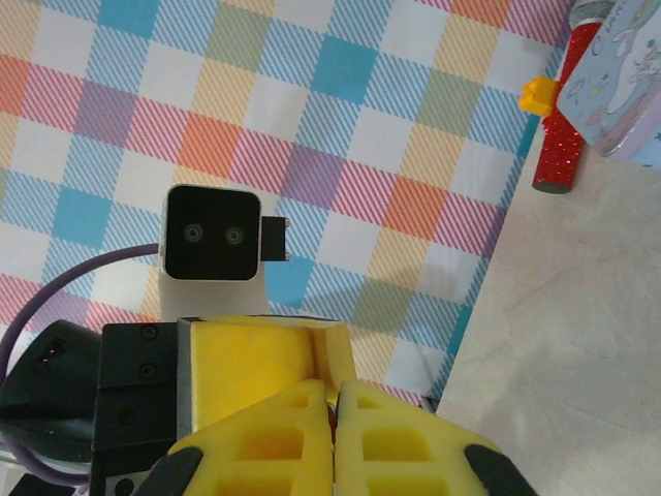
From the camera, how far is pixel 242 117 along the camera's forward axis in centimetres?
64.7

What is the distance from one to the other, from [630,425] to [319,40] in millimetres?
613

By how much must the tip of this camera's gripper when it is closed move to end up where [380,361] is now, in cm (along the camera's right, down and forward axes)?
(9.3, 15.8, 60.9)

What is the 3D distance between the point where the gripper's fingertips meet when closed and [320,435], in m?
0.03

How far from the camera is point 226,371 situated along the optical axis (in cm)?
10.6

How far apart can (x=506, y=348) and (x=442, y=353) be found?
0.22m

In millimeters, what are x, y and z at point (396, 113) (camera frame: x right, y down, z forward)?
(112, -218, 647)

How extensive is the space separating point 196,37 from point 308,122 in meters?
0.22

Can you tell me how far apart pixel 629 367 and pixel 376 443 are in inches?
13.08

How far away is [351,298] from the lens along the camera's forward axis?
0.69 meters

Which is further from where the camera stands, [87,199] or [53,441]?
[87,199]

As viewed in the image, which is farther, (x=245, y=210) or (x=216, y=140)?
(x=216, y=140)

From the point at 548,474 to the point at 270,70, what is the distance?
628 millimetres

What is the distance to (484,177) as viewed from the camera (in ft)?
2.17

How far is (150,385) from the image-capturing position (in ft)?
0.50

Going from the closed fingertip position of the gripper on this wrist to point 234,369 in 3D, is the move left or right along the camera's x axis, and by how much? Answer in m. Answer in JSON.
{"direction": "left", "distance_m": 0.025}

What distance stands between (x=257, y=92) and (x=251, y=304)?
0.53m

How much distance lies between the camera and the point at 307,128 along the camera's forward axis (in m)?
0.65

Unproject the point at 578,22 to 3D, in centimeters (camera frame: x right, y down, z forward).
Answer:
(28.5, -25.6, 45.3)

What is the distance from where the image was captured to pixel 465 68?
25.14 inches

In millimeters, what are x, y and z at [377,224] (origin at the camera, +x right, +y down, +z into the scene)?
(85, -41, 670)

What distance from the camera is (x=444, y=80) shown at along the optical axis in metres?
0.64

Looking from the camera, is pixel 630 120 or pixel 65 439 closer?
pixel 65 439

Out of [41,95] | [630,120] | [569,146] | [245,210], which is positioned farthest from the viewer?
[41,95]

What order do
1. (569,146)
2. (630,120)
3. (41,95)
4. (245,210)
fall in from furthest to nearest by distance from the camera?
(41,95) > (569,146) > (630,120) > (245,210)

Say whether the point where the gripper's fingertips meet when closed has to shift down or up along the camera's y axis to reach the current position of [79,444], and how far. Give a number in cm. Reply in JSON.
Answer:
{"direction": "down", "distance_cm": 6.3}

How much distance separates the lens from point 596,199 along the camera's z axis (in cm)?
40.4
